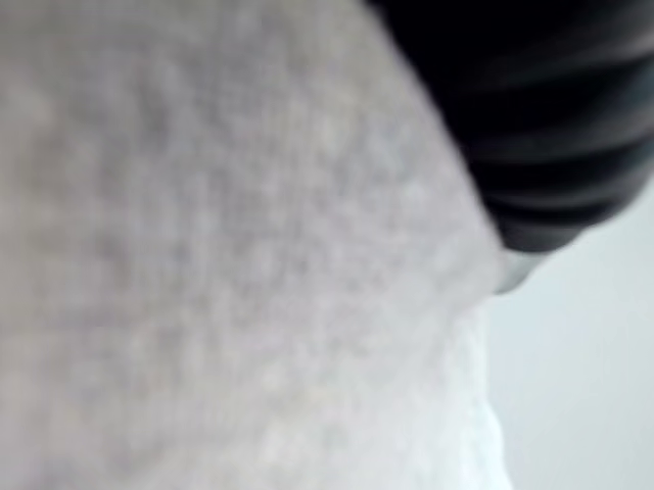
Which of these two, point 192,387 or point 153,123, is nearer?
point 153,123

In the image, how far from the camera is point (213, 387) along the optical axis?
0.093 meters

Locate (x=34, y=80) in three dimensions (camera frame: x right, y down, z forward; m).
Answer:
(-0.048, -0.027, 0.048)

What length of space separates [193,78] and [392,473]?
0.293ft

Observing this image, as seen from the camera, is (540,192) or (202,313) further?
(202,313)

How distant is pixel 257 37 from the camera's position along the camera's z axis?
6.3 centimetres

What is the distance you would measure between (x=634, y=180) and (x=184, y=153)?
3.65 inches

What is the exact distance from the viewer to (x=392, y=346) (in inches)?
2.58

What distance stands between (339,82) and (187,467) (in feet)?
0.254

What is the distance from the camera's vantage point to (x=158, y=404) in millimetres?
85

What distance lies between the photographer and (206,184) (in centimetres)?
6.3

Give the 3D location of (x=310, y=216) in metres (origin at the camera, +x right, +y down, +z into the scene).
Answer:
(-0.004, -0.006, 0.051)

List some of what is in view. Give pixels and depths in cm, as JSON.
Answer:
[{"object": "grey cloth", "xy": [205, 255], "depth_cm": 9.0}]

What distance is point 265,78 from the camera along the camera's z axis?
0.212 feet

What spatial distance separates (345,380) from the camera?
2.37 inches

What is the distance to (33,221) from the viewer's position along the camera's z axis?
0.059 metres
